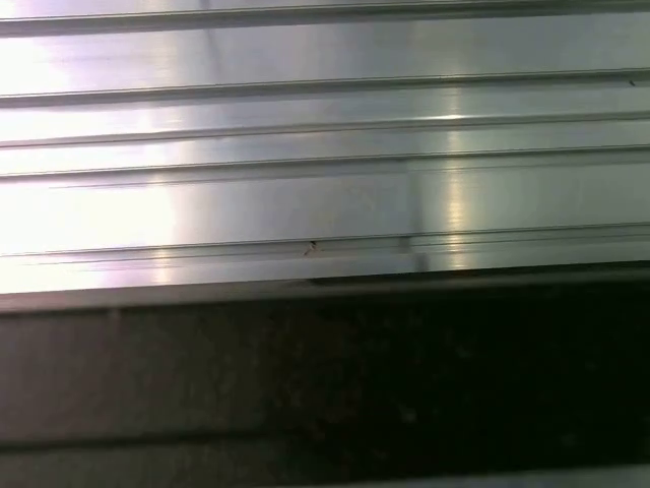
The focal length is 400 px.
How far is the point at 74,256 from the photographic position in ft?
0.693

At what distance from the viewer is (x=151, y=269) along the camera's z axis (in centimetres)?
20.8

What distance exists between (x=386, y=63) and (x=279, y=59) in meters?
0.054

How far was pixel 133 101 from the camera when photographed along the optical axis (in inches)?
7.92

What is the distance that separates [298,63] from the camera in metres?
0.202

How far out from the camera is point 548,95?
0.206m

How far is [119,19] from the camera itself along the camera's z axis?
0.202m

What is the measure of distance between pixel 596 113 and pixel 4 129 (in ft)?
0.994

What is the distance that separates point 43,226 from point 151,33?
11.5 centimetres

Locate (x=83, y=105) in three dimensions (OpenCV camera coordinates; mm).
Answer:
(-122, -72, 201)

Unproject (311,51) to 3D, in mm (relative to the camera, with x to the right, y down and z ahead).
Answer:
(-7, -100, 203)

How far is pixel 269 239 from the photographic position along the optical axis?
20.9 centimetres

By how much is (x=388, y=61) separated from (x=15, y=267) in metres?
0.221

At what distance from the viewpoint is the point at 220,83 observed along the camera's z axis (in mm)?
201

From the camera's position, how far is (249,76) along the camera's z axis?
0.662 ft

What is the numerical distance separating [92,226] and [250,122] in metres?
0.100

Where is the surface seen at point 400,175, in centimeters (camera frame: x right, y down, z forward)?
(4.0, -3.9, 21.4)
